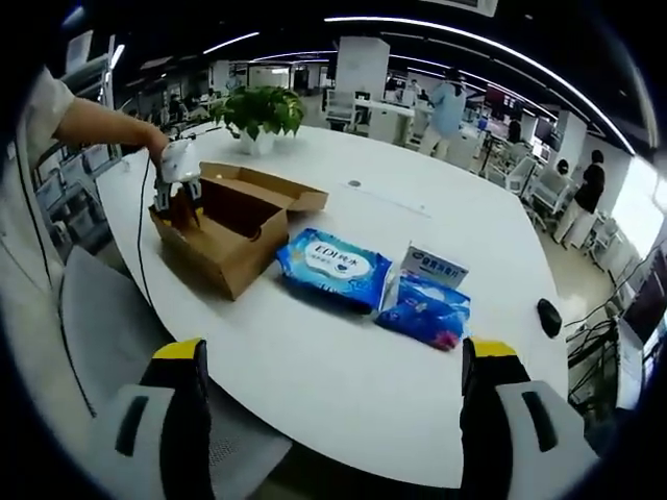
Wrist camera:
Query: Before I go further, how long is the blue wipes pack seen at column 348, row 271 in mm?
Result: I'd say 171 mm.
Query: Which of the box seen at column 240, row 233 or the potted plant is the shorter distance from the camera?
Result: Looks like the box.
